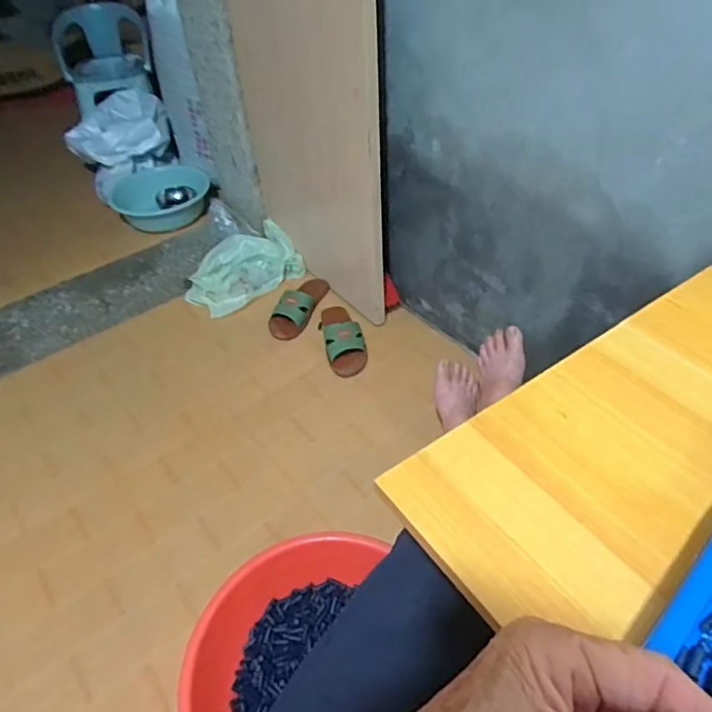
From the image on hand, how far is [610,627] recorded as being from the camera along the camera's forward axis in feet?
1.088

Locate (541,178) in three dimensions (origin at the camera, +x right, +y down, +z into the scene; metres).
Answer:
(0.290, -0.279, 0.866)

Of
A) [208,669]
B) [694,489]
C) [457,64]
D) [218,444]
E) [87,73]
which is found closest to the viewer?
[694,489]

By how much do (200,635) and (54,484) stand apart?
50.1 cm

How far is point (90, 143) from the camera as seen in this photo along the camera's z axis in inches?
64.94

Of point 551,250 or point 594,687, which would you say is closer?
point 594,687

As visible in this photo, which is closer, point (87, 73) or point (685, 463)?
point (685, 463)

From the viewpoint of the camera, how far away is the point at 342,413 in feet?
3.608

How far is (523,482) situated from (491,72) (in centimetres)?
68.2

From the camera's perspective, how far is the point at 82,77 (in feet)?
7.015

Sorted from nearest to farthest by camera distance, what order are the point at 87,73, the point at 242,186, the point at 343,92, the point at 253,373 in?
the point at 343,92 < the point at 253,373 < the point at 242,186 < the point at 87,73

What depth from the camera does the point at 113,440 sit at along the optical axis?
110.1 centimetres

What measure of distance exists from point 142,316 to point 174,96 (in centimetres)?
65.9

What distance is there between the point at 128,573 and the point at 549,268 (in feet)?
2.867

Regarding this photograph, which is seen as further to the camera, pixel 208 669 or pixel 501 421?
pixel 208 669

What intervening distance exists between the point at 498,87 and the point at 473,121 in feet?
0.270

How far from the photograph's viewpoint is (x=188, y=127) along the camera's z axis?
1.611 m

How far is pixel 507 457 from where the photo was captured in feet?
1.389

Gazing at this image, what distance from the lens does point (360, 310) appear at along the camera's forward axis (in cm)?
131.6

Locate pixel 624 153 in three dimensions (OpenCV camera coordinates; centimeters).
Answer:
(36.2, -27.3, 74.8)

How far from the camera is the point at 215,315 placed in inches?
51.53

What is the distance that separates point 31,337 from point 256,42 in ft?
2.836

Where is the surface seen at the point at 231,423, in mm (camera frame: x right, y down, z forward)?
(-254, 139, 1128)
